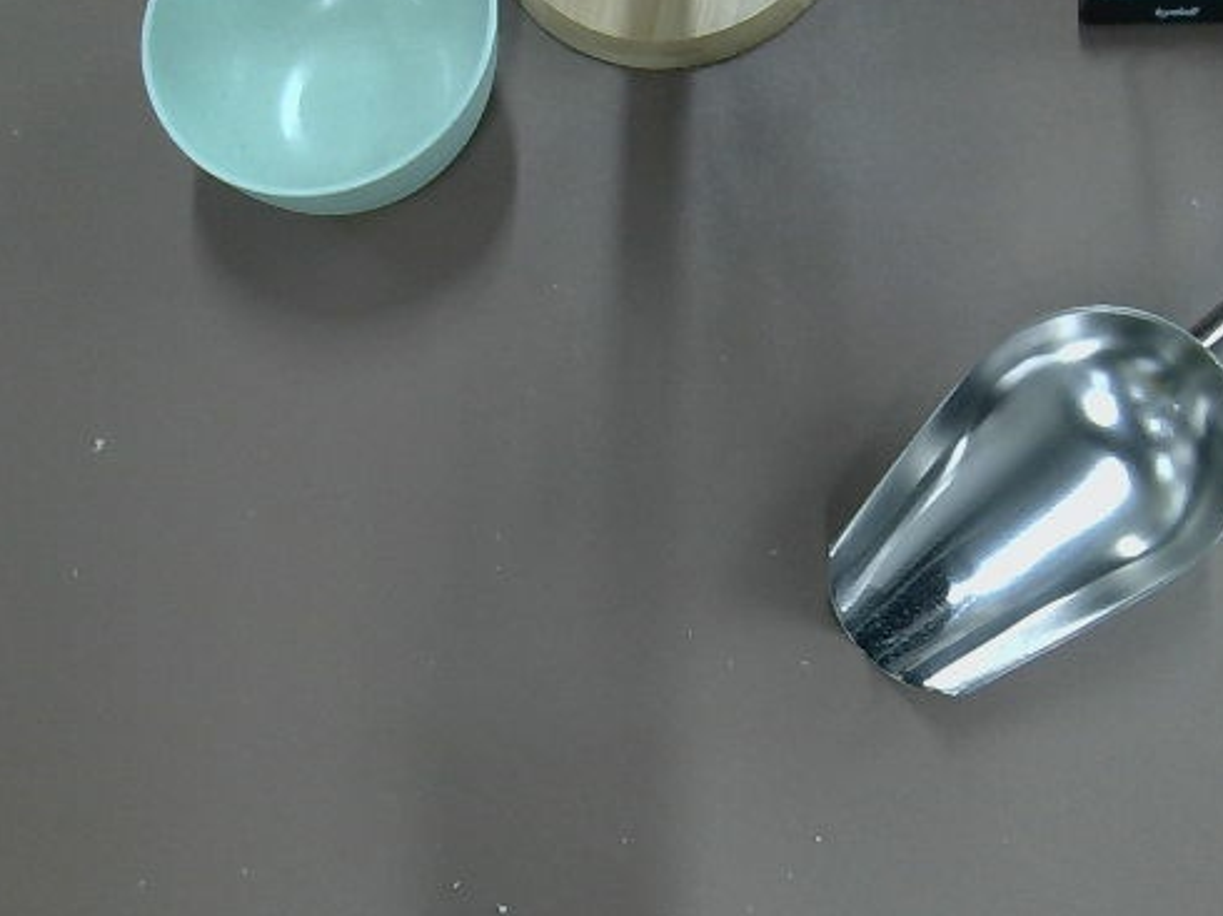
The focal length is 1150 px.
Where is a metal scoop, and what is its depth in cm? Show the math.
Position in the image: (1069, 482)
Edge pixels: (1084, 307), (1215, 542)
Apparent size = √((1215 − 1084)² + (542 − 307)²) = 269 px
Physical size ≈ 9.0 cm
Distance from the camera = focal length × physical size / apparent size = 1150 × 9.0 / 269 = 38.5 cm
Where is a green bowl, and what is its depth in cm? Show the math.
Position in the image: (325, 98)
Edge pixels: (151, 99), (485, 99)
Apparent size = 485 − 151 = 334 px
Physical size ≈ 12.5 cm
Distance from the camera = focal length × physical size / apparent size = 1150 × 12.5 / 334 = 43.0 cm
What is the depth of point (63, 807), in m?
0.450
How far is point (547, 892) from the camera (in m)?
0.424
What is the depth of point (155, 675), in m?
0.454
